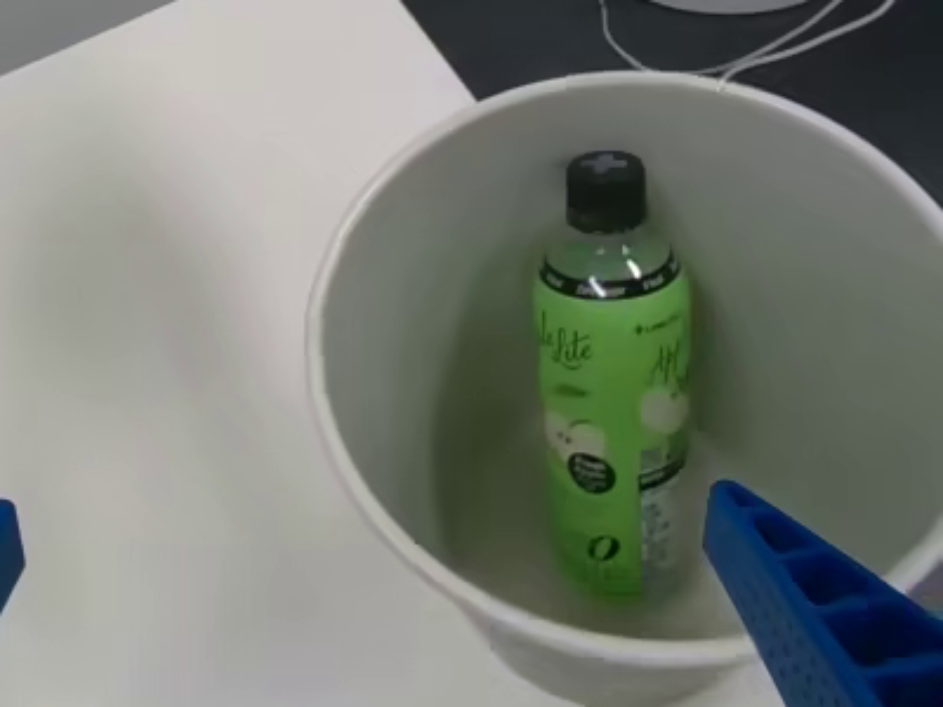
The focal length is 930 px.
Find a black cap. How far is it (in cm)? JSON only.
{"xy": [602, 187], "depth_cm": 35.1}
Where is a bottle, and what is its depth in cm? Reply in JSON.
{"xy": [611, 314], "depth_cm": 35.4}
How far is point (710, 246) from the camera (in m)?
0.390
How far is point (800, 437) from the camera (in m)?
0.395
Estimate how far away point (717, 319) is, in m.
0.417
